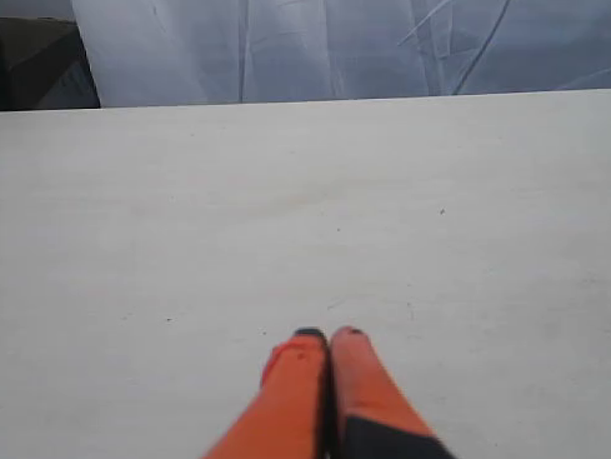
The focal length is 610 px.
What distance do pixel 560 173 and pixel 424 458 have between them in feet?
1.63

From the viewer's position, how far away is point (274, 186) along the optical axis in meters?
0.54

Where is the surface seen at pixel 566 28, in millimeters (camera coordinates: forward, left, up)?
(765, -330, 254)

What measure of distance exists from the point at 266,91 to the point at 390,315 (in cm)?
50.9

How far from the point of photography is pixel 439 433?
0.32 meters

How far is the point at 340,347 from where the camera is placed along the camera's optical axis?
0.11m

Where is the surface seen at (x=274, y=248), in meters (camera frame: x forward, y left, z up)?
(0.461, 0.023, -0.014)

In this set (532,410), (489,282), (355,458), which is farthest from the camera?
(489,282)

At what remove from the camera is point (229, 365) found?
1.204 ft

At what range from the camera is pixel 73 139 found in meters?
0.65

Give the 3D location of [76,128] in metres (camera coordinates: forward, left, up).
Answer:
(0.669, 0.245, 0.109)

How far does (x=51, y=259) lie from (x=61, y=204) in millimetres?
83

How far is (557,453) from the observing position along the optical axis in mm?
304

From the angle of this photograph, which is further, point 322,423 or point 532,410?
point 532,410

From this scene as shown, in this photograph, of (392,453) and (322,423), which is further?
(322,423)

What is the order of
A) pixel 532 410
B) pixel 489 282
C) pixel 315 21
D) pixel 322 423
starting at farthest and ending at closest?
1. pixel 315 21
2. pixel 489 282
3. pixel 532 410
4. pixel 322 423

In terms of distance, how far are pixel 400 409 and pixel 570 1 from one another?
791mm

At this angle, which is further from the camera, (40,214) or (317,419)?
(40,214)

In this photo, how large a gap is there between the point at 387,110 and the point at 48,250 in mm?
364

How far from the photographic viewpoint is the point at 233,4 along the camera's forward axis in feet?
2.51

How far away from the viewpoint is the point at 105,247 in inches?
18.85

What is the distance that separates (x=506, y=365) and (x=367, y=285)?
10.5cm

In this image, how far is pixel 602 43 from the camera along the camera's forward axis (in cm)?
77.0
